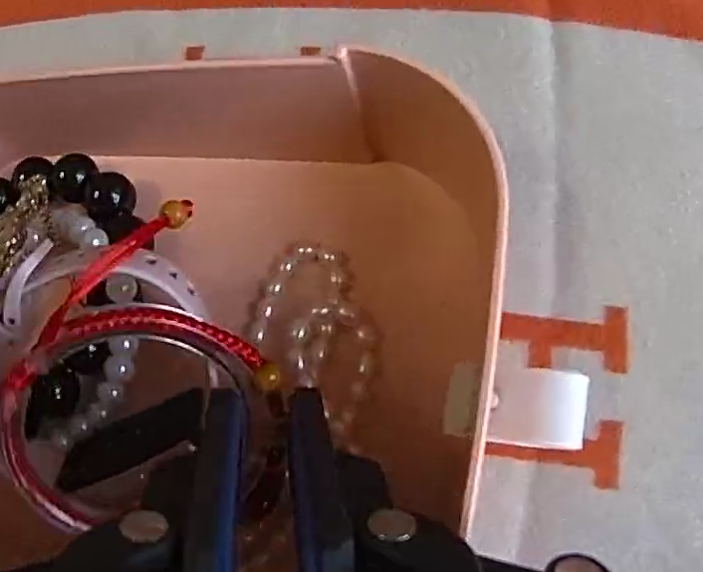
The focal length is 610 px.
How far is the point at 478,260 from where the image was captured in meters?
0.149

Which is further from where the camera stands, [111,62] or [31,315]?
[111,62]

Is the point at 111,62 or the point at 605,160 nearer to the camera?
the point at 605,160

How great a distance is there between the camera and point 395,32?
17.3 centimetres

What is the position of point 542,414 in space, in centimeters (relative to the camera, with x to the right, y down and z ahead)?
(3.7, 2.4, 11.1)

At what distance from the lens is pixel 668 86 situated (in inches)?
6.14

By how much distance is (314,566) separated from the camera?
7.6 cm

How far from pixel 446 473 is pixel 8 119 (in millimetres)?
153

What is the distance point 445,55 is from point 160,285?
4.14 inches

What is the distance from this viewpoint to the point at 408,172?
0.158 m

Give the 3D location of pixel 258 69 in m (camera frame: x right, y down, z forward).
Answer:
(-0.019, -0.046, 0.124)

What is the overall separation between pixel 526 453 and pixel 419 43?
0.118 metres

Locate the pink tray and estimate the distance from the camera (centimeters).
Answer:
[491, 198], 11.0 centimeters

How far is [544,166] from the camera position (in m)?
0.155

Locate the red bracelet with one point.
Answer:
(124, 335)

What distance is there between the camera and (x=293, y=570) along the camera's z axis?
13.5 cm

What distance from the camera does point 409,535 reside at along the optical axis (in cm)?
8.0

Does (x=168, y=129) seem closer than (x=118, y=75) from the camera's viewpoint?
No

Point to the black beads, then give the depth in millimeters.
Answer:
[81,178], 159 millimeters

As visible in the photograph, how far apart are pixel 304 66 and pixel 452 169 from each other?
41 mm
